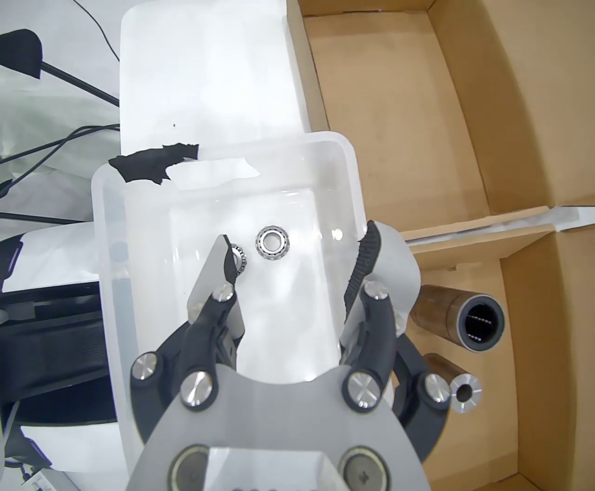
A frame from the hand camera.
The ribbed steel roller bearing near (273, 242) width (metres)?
0.04 metres

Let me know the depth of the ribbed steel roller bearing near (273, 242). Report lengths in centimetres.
25 centimetres

